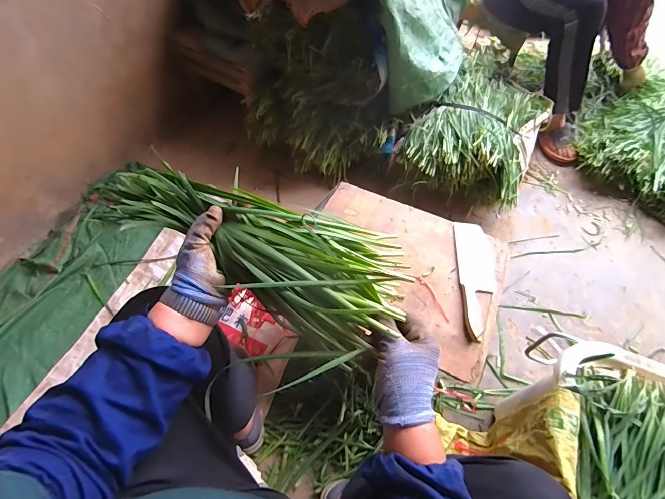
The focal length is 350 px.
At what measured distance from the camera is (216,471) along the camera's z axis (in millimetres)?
424

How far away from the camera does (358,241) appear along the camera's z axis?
472mm

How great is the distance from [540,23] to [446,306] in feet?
4.008

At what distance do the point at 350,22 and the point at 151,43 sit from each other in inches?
27.50

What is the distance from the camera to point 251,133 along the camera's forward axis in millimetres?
1179

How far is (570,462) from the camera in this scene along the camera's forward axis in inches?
18.94

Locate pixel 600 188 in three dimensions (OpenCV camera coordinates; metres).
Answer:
(0.963, -0.220, 1.243)

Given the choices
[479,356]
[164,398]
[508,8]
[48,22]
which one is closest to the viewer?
[164,398]

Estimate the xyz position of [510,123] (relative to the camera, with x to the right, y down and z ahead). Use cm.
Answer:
(58.1, -41.2, 113.1)

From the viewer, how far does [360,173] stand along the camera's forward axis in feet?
4.089

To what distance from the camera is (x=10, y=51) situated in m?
0.848

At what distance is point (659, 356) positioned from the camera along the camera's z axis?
0.948m

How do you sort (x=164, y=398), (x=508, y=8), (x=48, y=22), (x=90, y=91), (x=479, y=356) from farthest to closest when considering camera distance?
1. (x=508, y=8)
2. (x=90, y=91)
3. (x=48, y=22)
4. (x=479, y=356)
5. (x=164, y=398)

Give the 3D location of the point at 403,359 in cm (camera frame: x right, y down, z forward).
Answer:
(7.7, 11.9, 37.4)

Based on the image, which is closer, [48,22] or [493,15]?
[48,22]

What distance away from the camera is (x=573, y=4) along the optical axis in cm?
112.6

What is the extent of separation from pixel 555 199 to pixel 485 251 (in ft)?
2.186

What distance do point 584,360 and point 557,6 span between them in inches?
47.64

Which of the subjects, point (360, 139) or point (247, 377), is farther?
point (360, 139)

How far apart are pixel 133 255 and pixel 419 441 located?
103.1cm

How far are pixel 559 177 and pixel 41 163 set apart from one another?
5.643ft

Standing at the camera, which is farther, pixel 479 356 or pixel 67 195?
pixel 67 195

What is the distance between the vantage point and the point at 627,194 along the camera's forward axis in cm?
123.0
